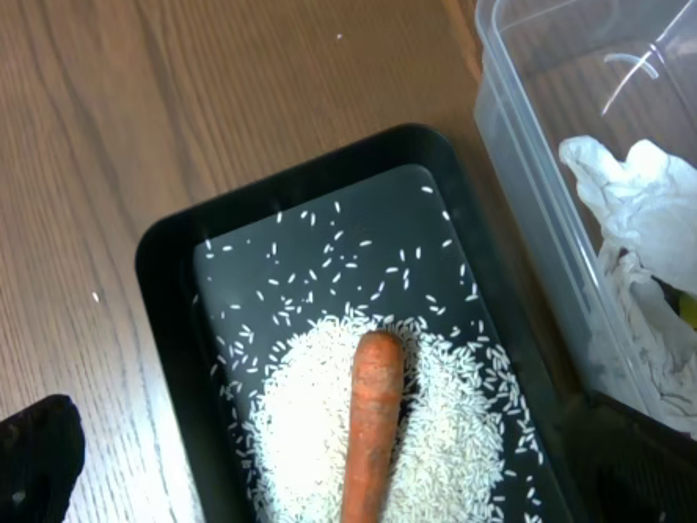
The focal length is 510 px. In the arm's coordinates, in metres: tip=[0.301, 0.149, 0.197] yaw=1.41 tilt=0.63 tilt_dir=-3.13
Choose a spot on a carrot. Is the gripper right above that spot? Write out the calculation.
Carrot: pixel (379, 366)
Spot straight below the gripper: (357, 360)
Error right in the picture ≈ 0.011 m
Error up in the picture ≈ -0.002 m
Picture right, in the arm's axes = (cos(yaw), sin(yaw)) = (cos(1.41), sin(1.41)) = (0.160, 0.987)
Picture up, in the arm's axes = (-sin(yaw), cos(yaw)) = (-0.987, 0.160)
Move = error right × picture right + error up × picture up = 0.011 × (0.160, 0.987) + (-0.002) × (-0.987, 0.160) = (0.004, 0.011) m
New position = tip + move = (0.301, 0.149) + (0.004, 0.011) = (0.305, 0.160) m
Distance to move = √(0.004² + 0.011²) = 0.012 m
Lined up (within 0.02 m)? 0.012 < 0.02, so yes
